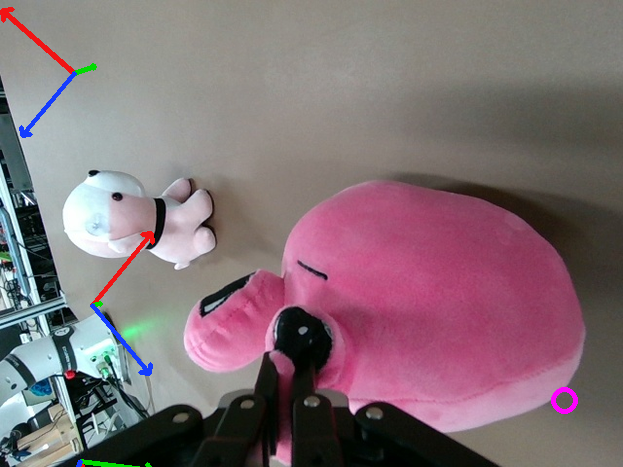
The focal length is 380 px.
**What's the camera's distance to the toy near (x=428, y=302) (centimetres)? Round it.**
17

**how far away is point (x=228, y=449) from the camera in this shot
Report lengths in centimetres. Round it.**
9

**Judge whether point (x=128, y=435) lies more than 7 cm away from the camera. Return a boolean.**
true

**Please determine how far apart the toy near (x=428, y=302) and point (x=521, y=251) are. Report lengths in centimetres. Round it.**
6

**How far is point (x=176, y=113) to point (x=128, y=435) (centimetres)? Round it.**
52

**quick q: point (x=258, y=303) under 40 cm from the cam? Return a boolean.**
true

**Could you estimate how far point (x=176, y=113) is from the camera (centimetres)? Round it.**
54

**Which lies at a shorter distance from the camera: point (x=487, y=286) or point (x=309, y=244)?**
point (x=487, y=286)

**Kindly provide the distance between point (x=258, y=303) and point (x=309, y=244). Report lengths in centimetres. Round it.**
4

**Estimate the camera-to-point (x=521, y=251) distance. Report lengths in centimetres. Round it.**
19

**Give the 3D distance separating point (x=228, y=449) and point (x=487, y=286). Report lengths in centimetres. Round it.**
14

